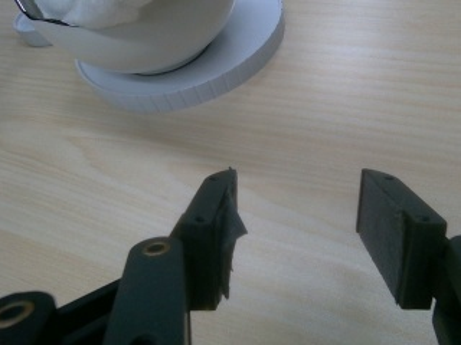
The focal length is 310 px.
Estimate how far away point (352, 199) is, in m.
0.16
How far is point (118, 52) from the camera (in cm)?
17.4
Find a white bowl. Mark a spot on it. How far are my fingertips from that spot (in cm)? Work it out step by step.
Where the fingertips would meet: at (295, 190), depth ≈ 11.2 cm
White bowl: at (149, 46), depth ≈ 17.3 cm
Forward = object depth - fingertip depth = 17.3 - 11.2 = 6.1 cm
Right of the fingertips ≈ -7.6 cm
Down from the fingertips ≈ -7.6 cm
Total distance = √(forward² + right² + down²) = √(6.1² + (-7.6)² + (-7.6)²) = 12.4 cm
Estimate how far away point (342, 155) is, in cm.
17.6
